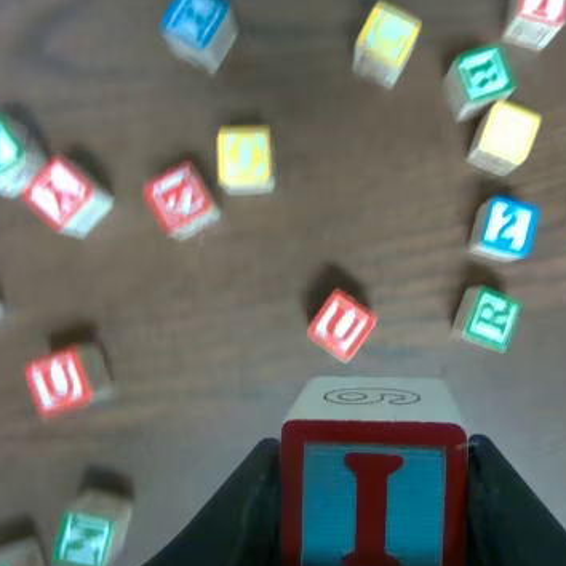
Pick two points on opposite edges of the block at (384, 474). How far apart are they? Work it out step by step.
Physical size ~ 2.9 cm
Edge pixels: (282, 474), (466, 474)
Apparent size = 466 - 282 = 184 px
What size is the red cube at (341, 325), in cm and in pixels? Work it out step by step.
Physical size ~ 3.2 cm
Edge pixels: (325, 350), (357, 304)
Apparent size = sqrt((357 - 325)**2 + (350 - 304)**2) = 56 px
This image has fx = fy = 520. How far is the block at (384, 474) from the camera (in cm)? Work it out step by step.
Depth = focal length * physical size / apparent size = 520 * 2.9 / 184 = 8.2 cm
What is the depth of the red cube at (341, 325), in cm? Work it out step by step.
Depth = focal length * physical size / apparent size = 520 * 3.2 / 56 = 29.7 cm
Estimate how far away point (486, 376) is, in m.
0.34
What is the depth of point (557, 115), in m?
0.34
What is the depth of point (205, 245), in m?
0.33
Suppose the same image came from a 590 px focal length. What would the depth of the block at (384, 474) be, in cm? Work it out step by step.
Depth = focal length * physical size / apparent size = 590 * 2.9 / 184 = 9.3 cm
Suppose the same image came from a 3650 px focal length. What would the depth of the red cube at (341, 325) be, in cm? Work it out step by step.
Depth = focal length * physical size / apparent size = 3650 * 3.2 / 56 = 208.6 cm
